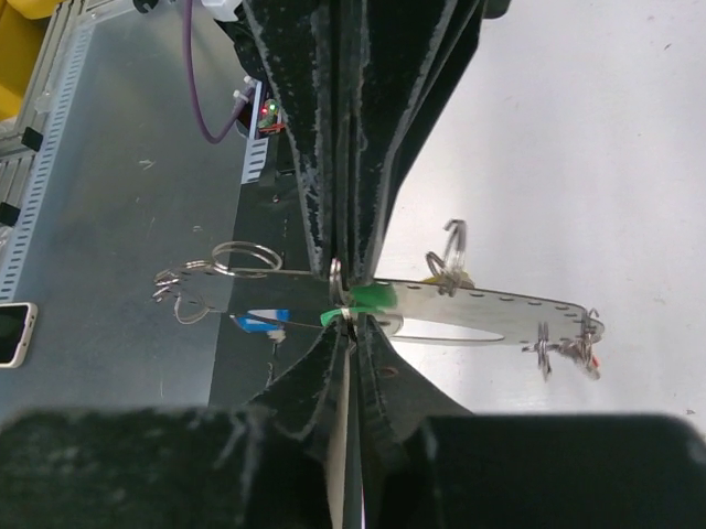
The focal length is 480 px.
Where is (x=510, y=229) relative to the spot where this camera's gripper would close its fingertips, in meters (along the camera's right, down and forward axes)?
(0.134, -0.049, 0.255)

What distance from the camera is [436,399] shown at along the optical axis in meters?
0.084

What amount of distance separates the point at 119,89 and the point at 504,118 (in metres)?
0.555

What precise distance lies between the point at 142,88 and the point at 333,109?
677 mm

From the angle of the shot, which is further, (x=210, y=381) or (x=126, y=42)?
(x=126, y=42)

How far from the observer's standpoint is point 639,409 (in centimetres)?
32.5

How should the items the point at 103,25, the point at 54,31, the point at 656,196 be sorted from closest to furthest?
1. the point at 656,196
2. the point at 103,25
3. the point at 54,31

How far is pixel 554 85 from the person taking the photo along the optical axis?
43.5 cm

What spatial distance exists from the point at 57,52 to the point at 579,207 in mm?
850

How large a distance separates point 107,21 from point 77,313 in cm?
50.3

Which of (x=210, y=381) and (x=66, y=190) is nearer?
(x=210, y=381)

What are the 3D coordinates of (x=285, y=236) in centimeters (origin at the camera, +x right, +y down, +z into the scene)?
(-6.9, -2.9, 48.8)

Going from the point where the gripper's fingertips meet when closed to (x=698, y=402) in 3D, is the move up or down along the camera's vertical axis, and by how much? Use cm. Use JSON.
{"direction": "down", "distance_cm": 7.4}

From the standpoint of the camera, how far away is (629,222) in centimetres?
37.0

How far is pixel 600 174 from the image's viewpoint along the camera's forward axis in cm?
39.2

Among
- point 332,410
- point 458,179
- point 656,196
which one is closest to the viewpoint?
point 332,410

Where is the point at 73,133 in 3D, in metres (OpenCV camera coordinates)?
(-0.410, -0.192, 0.698)

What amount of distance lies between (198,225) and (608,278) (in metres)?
0.415

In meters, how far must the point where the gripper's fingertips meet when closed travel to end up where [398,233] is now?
0.300

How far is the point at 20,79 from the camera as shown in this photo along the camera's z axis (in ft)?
6.777

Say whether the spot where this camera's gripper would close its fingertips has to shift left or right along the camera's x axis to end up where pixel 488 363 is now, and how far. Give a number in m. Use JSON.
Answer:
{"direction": "right", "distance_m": 0.107}

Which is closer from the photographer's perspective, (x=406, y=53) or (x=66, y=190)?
(x=406, y=53)

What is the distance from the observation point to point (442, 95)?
0.440ft

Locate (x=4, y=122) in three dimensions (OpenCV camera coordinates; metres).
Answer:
(-1.597, -0.650, 2.182)

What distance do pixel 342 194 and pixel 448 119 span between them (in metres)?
0.386

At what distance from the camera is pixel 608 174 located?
1.276 ft

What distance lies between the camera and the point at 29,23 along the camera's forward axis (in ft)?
6.923
